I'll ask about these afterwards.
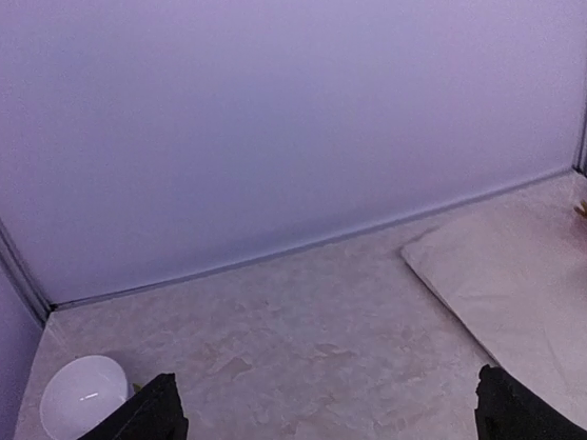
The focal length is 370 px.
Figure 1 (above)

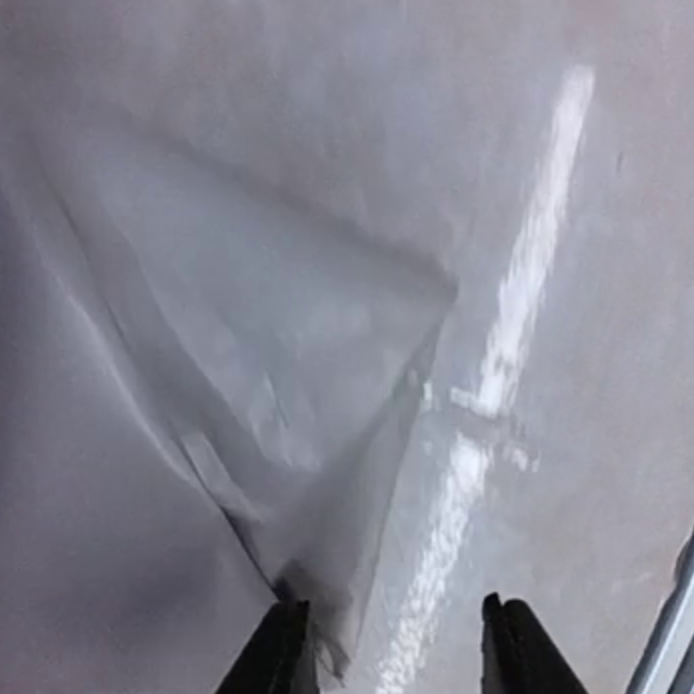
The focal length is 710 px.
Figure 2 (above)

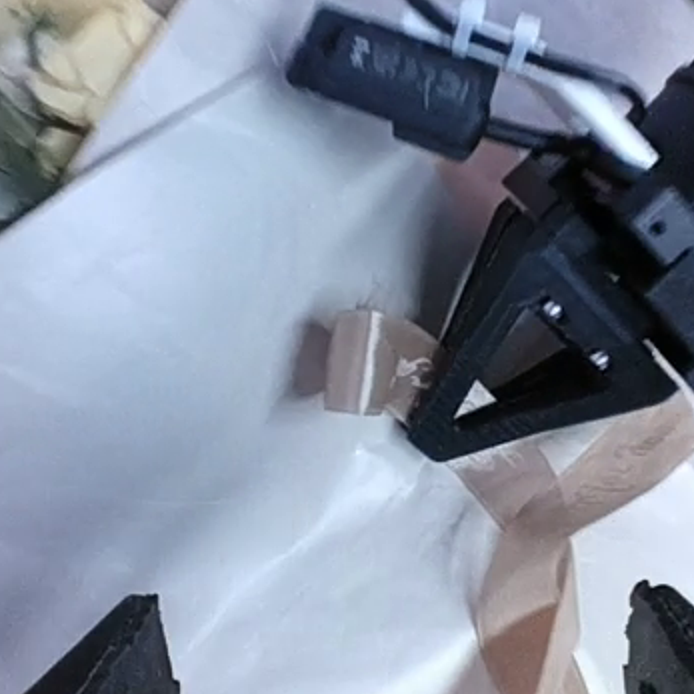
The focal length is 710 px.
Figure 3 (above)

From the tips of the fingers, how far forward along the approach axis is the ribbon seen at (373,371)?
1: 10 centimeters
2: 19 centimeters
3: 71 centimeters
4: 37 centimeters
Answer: 1
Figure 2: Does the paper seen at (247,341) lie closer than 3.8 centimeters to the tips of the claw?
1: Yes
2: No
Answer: 2
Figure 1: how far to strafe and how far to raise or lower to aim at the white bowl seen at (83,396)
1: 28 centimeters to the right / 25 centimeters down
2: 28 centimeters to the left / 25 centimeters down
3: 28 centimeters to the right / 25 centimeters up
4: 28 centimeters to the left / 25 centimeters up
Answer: 2
